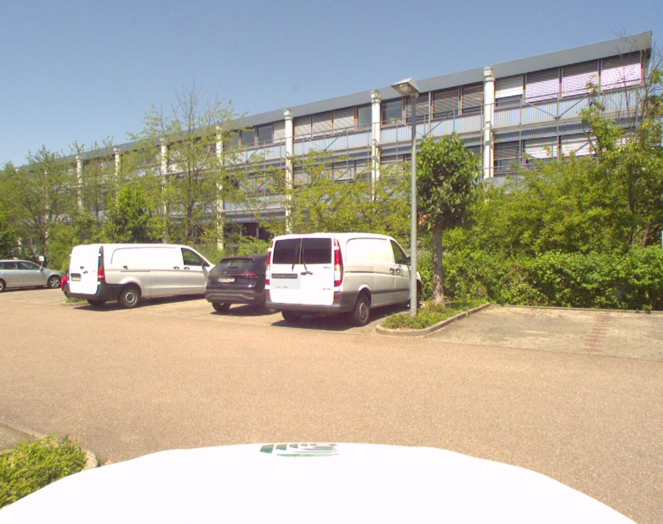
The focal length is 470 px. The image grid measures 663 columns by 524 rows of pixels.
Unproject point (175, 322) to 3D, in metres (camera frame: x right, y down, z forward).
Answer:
(-3.59, 1.36, 10.49)

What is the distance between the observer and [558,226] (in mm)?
12461

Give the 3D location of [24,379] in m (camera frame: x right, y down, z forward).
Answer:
(-4.02, 1.51, 5.86)

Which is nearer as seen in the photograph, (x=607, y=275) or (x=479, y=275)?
(x=607, y=275)

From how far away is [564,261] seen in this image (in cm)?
1201

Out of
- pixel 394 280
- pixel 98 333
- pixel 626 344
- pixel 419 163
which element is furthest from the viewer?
pixel 394 280

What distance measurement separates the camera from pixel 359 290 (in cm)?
1000

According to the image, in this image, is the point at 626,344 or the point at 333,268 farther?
the point at 333,268

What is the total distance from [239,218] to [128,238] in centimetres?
1679

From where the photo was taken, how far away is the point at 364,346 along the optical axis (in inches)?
304

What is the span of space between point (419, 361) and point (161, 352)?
13.2 ft

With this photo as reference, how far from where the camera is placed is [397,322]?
28.7 ft

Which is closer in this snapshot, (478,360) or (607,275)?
(478,360)

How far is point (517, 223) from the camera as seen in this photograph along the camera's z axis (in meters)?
13.8

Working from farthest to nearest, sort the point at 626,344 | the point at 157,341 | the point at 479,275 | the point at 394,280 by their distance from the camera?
the point at 479,275 > the point at 394,280 > the point at 157,341 > the point at 626,344

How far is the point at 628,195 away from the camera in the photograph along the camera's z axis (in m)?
12.6

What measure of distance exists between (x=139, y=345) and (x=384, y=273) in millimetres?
5359

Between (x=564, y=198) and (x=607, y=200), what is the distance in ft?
3.04

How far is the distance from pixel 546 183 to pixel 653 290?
11.1ft

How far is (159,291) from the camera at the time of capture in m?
14.2

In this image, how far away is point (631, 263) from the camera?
11090 millimetres

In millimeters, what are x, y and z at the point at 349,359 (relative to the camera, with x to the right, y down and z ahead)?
(225, 1370, 6806)

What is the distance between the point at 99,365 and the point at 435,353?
490cm
